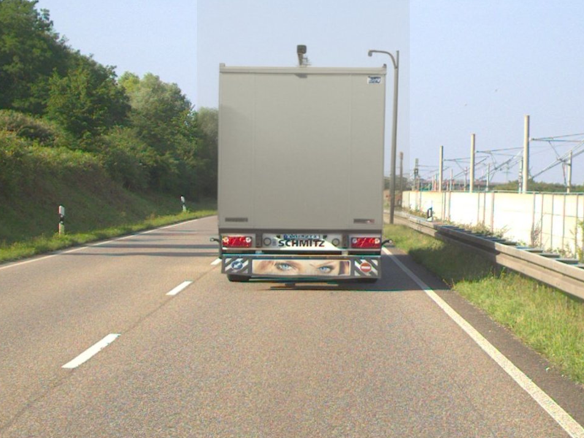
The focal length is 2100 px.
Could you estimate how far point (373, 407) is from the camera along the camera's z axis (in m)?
14.3

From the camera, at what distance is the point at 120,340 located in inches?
784

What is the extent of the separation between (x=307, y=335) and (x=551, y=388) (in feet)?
18.0

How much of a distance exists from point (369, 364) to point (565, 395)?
289 centimetres

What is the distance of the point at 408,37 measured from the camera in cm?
2984

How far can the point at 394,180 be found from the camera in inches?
1175

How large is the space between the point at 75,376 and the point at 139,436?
3.65 m

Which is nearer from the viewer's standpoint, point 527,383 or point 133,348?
point 527,383

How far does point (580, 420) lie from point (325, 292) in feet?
50.5

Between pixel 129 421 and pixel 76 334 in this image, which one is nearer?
pixel 129 421

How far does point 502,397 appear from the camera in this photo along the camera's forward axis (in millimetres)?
15078

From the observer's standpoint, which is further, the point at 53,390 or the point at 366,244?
the point at 366,244

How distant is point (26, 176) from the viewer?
7065 cm

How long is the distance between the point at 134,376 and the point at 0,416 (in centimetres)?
277

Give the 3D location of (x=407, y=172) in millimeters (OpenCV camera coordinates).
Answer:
(1631, -655, 29632)

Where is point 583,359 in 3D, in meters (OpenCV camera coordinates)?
(2.35, 1.12, 16.92)

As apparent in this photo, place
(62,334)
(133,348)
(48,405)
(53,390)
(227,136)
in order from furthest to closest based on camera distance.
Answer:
(227,136) → (62,334) → (133,348) → (53,390) → (48,405)

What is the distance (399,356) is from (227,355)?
1508 mm

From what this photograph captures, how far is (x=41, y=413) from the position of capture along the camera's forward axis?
13.8 meters

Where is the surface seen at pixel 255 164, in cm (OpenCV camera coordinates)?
(-52, -77, 2987)

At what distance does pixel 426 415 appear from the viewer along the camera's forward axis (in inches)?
542

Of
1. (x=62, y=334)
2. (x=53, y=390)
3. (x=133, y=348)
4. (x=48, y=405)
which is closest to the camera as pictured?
(x=48, y=405)

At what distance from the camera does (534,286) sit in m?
28.3
